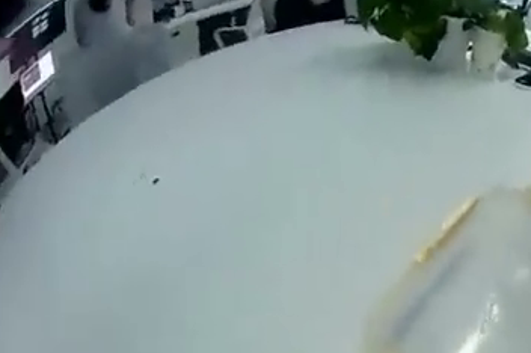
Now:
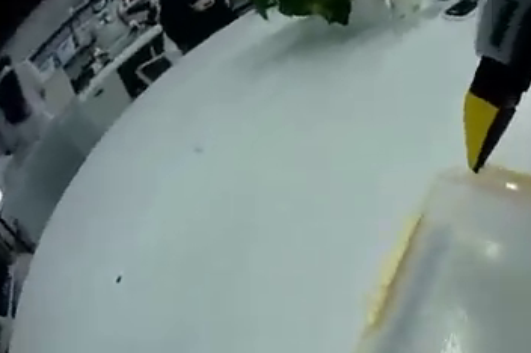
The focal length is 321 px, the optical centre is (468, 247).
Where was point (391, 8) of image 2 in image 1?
[471, 60]
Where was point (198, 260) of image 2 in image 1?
[244, 193]
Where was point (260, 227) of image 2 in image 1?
[315, 188]
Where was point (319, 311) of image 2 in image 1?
[350, 268]
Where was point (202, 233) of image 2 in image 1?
[256, 174]
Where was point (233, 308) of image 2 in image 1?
[265, 241]
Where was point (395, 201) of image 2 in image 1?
[443, 207]
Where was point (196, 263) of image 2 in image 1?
[241, 195]
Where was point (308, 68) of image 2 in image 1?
[388, 85]
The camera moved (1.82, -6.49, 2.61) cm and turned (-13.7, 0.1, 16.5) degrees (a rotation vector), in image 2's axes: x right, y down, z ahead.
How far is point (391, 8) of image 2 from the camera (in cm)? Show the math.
Same point in image 1: (471, 60)
Lens distortion: too large to triangulate
Depth by eye ≈ 47.8 cm
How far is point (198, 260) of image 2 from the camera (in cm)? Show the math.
Same point in image 1: (244, 193)
Lens distortion: too large to triangulate
Depth by eye ≈ 24.2 cm
